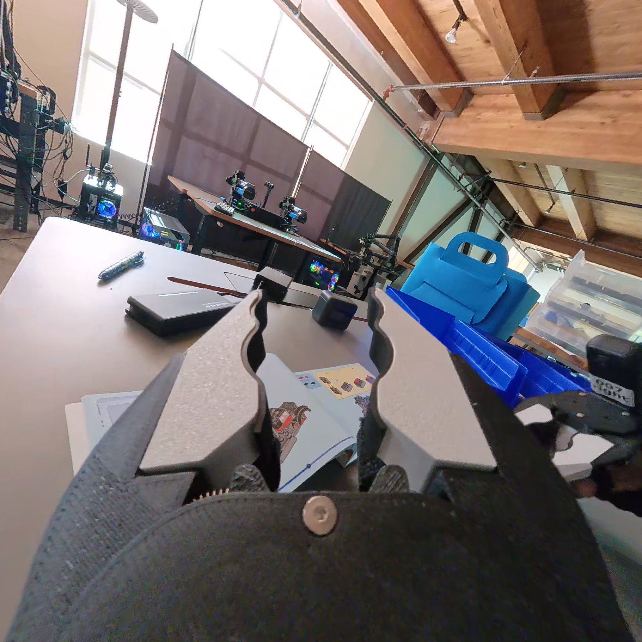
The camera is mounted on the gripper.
Quick one: the point at (196, 40) or the point at (20, 507), which is farther out from the camera? the point at (196, 40)
Quick one: the point at (626, 143) or the point at (508, 410), which is farther out from the camera? the point at (626, 143)
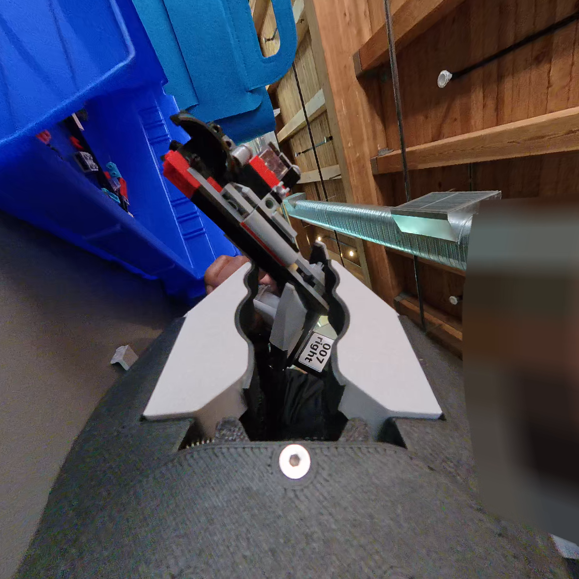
Quick one: the point at (37, 213) or the point at (23, 479), which is farther out from the camera? the point at (37, 213)
Quick one: the point at (23, 376) or the point at (380, 169), which is farther out from the camera? the point at (380, 169)
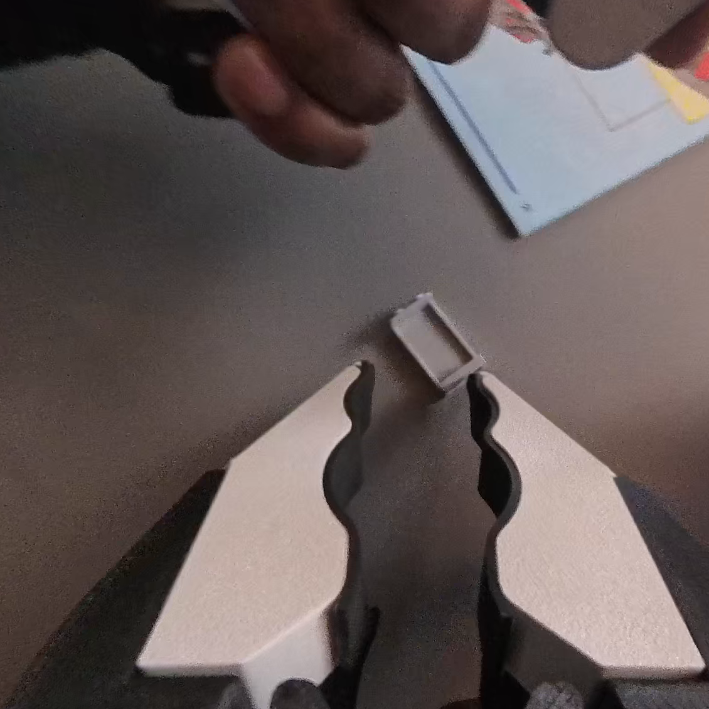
Quick one: the point at (364, 181) or the point at (672, 393), which is farther out from the camera? the point at (364, 181)
Quick one: the point at (702, 245) or the point at (263, 25), which is farther out from the camera? the point at (702, 245)
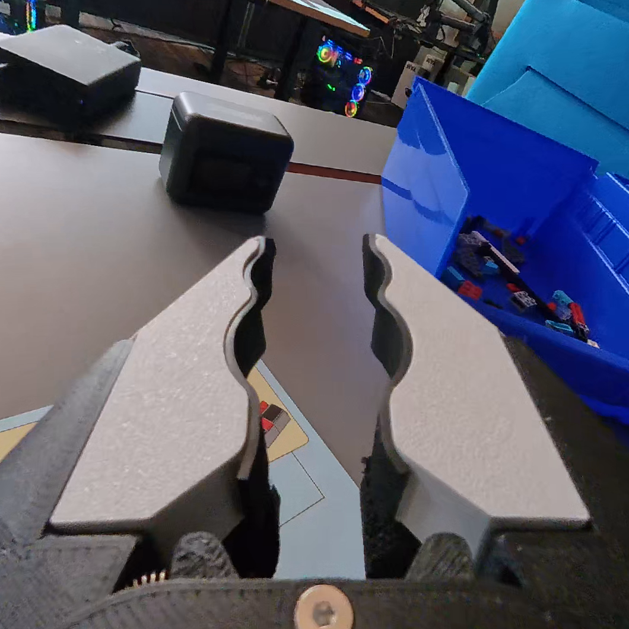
Quick one: the point at (388, 355) or the point at (546, 372), which is farther out from the camera? the point at (388, 355)
Quick one: the point at (57, 315) or the point at (321, 386), which is farther out from the camera? the point at (321, 386)
